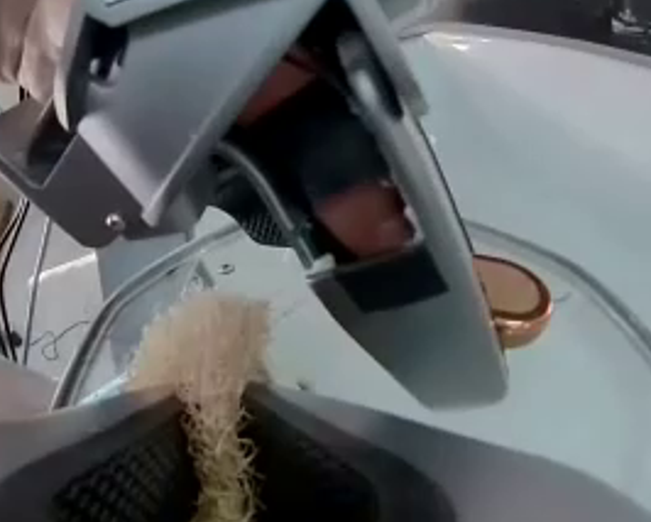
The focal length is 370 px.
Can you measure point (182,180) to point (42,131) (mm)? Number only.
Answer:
79
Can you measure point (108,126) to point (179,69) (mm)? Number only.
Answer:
23
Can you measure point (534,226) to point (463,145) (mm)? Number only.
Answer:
97
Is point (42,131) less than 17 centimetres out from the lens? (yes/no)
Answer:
Yes.
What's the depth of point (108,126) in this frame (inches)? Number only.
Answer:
2.5
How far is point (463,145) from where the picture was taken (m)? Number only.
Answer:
0.342
